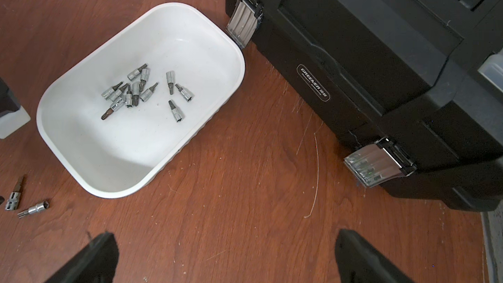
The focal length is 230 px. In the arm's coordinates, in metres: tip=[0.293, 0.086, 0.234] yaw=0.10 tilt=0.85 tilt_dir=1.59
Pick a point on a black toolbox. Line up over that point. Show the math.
Black toolbox: pixel (375, 34)
Where the gripper would land: (213, 224)
Gap right in the picture ≈ 0.139 m
Gap up in the picture ≈ 0.157 m
Picture right, in the arm's axes = (cos(yaw), sin(yaw)) = (cos(0.10), sin(0.10)) = (0.995, 0.100)
Picture up, in the arm's axes = (-sin(yaw), cos(yaw)) = (-0.100, 0.995)
Move = gap right · picture right + gap up · picture up = 0.139 · (0.995, 0.100) + 0.157 · (-0.100, 0.995) = (0.123, 0.170) m
Target = tip + move = (0.293, 0.086) + (0.123, 0.170) = (0.416, 0.256) m
Length of the move = √(0.123² + 0.170²) = 0.210 m
Lined up already (within 0.02 m)? 0.210 ≥ 0.02, so no
